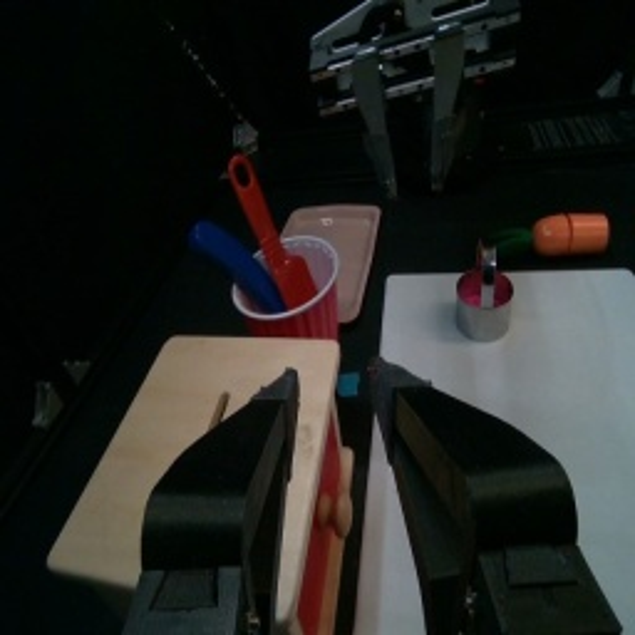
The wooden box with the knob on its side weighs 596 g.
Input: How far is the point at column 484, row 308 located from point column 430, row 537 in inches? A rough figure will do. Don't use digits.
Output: thirteen inches
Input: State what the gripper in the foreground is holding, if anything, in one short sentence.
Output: The gripper isn't holding anything.
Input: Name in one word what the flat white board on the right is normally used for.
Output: Cutting
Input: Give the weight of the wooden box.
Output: 596 g
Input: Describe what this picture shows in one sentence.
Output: A black two-fingered gripper reaches over a dark surface with a wooden box, a cup of utensils, a white board, a small metal cup and an orange toy, while another gripper is visible in the background.
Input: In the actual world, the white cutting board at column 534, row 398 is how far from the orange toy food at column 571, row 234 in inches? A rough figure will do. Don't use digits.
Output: eight inches
